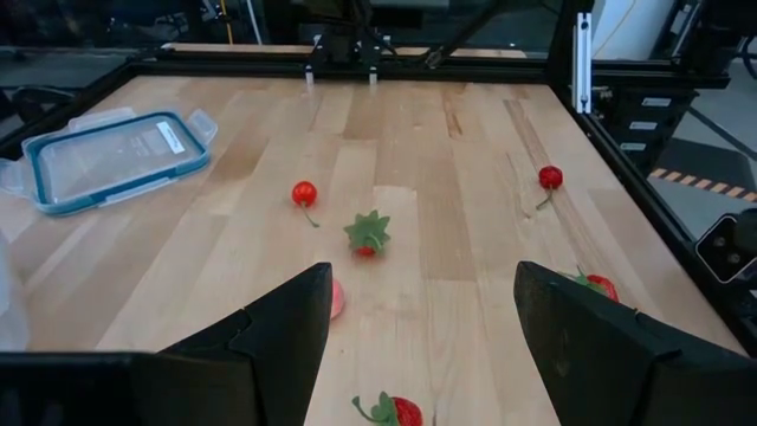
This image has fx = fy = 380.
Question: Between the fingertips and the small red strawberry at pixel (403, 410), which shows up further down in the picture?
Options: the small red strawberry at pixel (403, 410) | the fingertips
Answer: the small red strawberry at pixel (403, 410)

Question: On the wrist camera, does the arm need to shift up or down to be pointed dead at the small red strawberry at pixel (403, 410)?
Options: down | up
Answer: down

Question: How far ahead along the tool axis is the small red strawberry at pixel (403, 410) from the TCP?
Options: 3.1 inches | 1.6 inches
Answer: 3.1 inches

